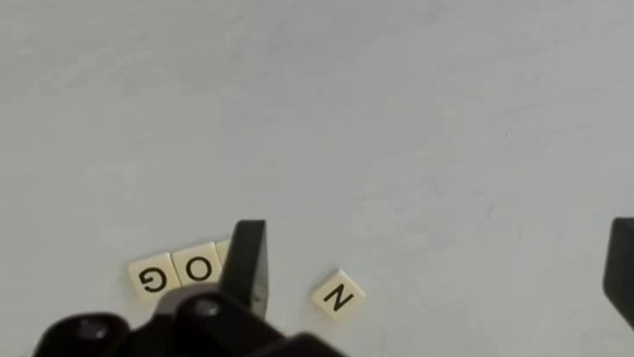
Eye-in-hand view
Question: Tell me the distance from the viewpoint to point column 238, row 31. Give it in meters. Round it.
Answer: 0.25 m

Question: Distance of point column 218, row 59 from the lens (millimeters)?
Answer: 250 mm

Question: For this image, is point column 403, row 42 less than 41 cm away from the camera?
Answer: yes

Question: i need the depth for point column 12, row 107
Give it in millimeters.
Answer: 244 mm

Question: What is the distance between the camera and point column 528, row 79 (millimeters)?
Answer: 272 mm

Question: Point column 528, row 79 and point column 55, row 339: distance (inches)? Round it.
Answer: 9 in

